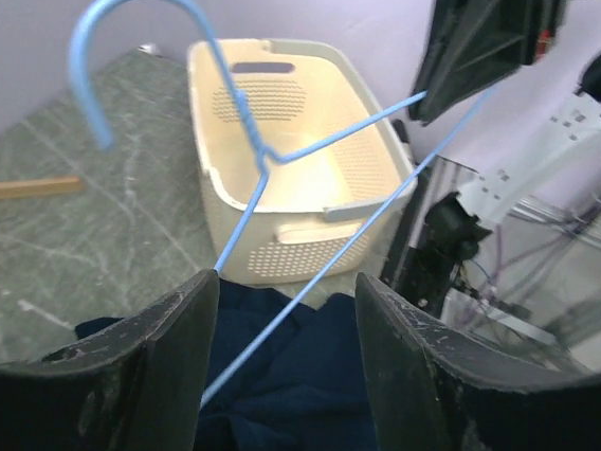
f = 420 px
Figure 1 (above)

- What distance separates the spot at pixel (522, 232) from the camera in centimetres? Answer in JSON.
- {"result_cm": 89.4}
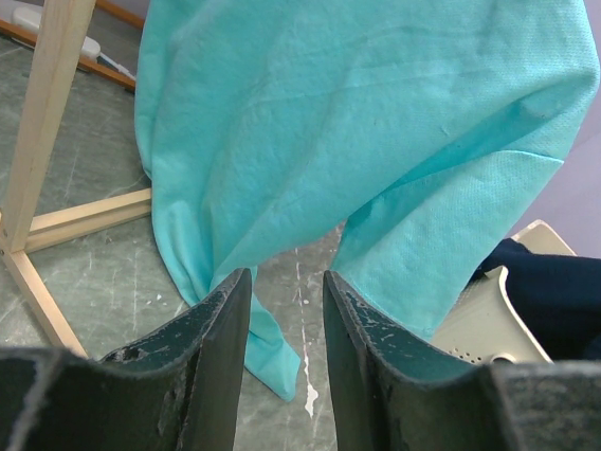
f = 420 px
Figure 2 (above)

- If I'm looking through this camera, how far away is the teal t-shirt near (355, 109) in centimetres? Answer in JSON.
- {"result_cm": 30.2}
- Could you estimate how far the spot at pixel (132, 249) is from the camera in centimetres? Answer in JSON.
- {"result_cm": 45.9}
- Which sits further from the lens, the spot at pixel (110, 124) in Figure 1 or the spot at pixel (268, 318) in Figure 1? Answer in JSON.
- {"result": "spot at pixel (110, 124) in Figure 1"}
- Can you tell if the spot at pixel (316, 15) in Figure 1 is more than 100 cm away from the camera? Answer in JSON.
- {"result": false}
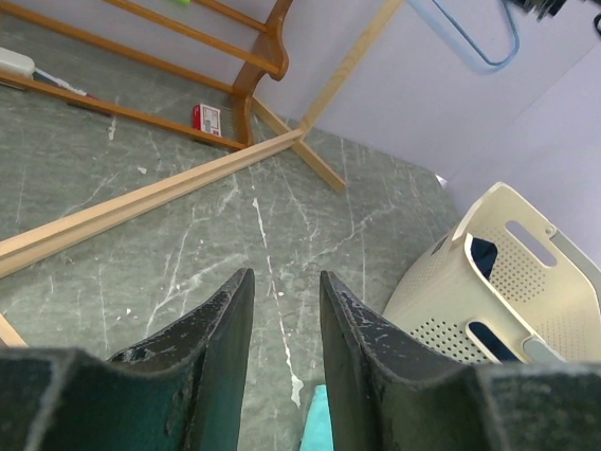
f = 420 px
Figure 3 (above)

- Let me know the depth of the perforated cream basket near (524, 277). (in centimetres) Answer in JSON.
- {"result_cm": 80.3}
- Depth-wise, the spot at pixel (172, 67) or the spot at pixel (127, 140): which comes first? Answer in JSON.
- {"result": "spot at pixel (127, 140)"}
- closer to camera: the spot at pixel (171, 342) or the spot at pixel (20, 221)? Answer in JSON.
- {"result": "spot at pixel (171, 342)"}
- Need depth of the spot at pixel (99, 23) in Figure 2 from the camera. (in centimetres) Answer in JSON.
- {"result_cm": 64.4}
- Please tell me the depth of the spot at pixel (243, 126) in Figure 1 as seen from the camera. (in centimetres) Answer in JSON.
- {"result_cm": 80.9}
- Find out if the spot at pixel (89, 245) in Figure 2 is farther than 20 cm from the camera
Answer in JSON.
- {"result": true}
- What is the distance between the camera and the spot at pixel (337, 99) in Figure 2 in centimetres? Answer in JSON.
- {"result_cm": 31.1}
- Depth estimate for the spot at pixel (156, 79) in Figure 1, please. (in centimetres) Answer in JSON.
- {"result_cm": 89.2}
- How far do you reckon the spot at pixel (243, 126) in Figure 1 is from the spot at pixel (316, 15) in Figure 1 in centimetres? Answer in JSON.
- {"result_cm": 25.4}
